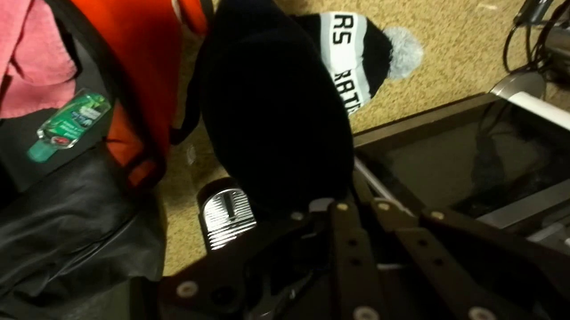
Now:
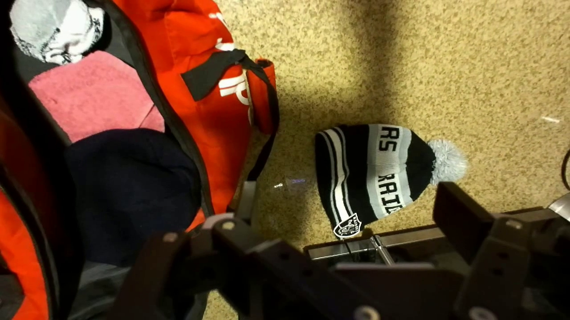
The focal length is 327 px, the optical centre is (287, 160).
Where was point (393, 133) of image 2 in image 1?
[347, 22]
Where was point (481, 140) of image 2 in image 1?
[434, 25]
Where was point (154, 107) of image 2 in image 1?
[36, 0]
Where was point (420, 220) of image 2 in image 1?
[376, 120]
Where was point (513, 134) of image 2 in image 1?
[463, 15]
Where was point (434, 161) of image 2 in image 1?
[391, 50]
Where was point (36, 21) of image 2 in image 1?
out of view
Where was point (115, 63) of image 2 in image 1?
out of view
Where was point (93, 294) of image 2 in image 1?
[19, 254]
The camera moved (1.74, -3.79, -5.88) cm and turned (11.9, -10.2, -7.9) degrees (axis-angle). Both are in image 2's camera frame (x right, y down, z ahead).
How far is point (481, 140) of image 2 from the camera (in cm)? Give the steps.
Same point in image 1: (434, 25)
Lens distortion: small
Corrected for the turn = (434, 25) rotated by (-11.9, 10.2, 7.9) degrees = (513, 115)
Parallax in x = 513 − 481 = 32 px
Pixels from centre = 513 − 287 = 226 px
Depth = (focal length × move right − pixels from centre × move ahead) / parallax = (327 × 1.74 − 226 × (-5.88)) / 32 = (568.98 − (-1328.88)) / 32 = 1897.86 / 32 = 59.3 cm
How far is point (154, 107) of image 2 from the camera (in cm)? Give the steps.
Same point in image 1: (36, 0)
Lens distortion: small
Corrected for the turn = (36, 0) rotated by (-11.9, 10.2, 7.9) degrees = (148, 65)
Parallax in y = 65 − 107 = -42 px
Pixels from centre = 65 − 160 = -95 px
Depth = (focal length × move down − pixels from centre × move ahead) / parallax = (327 × (-3.79) − (-95) × (-5.88)) / (-42) = (-1239.33 − 558.6) / (-42) = -1797.93 / (-42) = 42.8 cm
